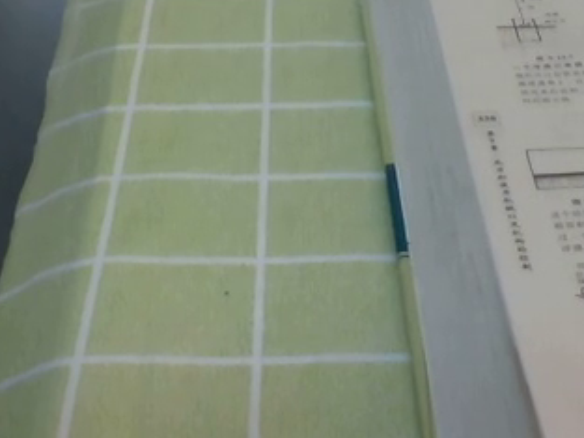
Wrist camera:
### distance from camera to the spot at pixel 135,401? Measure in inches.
12.2 inches

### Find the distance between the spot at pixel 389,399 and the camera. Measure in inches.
12.2 inches

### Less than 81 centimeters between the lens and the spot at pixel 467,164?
yes

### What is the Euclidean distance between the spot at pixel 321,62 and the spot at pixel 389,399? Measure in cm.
16.3 centimeters

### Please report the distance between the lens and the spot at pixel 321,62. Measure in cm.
42.9 centimeters

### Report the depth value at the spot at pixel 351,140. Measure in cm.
39.3 centimeters

